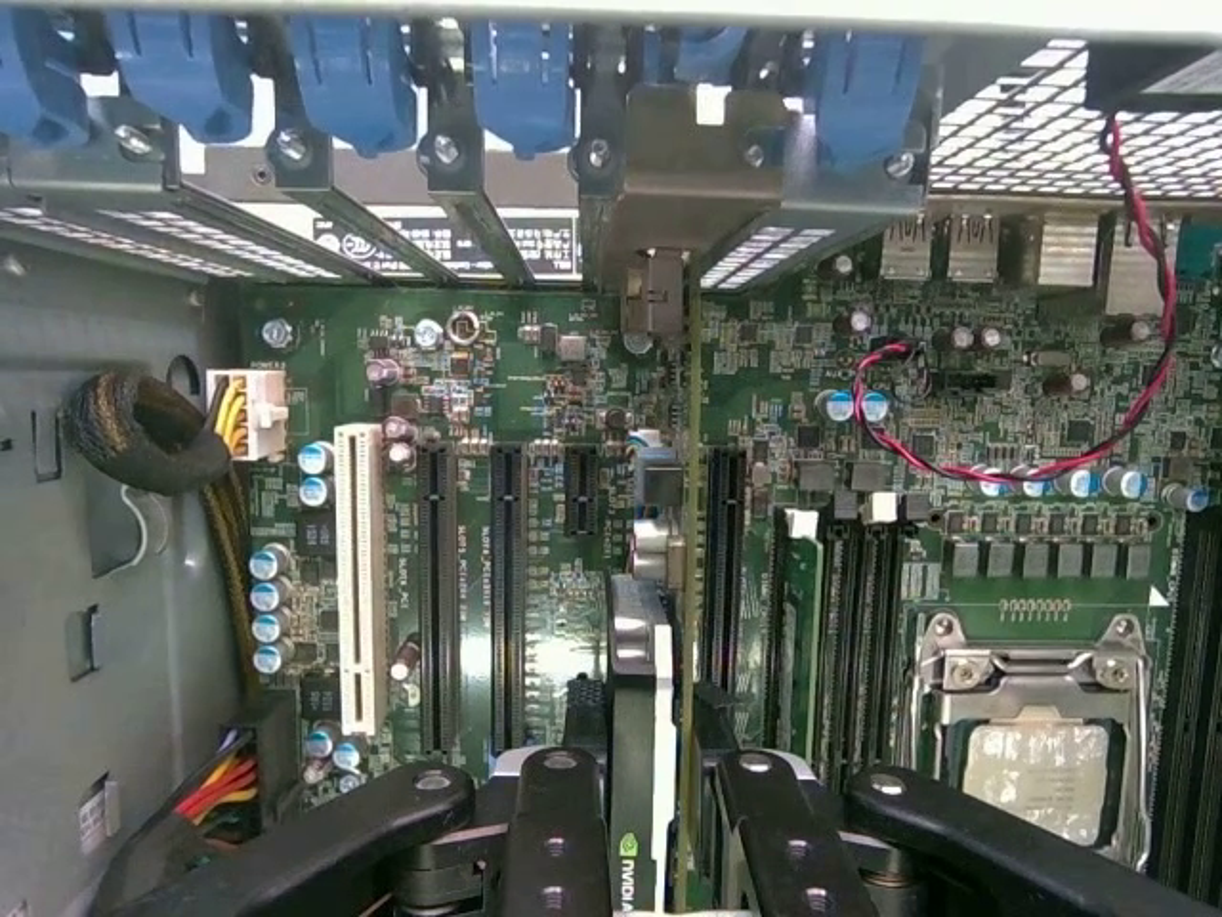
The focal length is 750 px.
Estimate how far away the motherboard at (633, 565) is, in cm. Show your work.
Physical size ≈ 26.4 cm
Edge pixels: (278, 562), (1178, 571)
Size in pixels = sqrt((1178 - 278)^2 + (571 - 562)^2) = 900 px
Depth = focal length * physical size / size in pixels = 750 * 26.4 / 900 = 22.0 cm
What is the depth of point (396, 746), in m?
0.221
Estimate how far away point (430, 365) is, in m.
0.210
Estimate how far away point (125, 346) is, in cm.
16.8
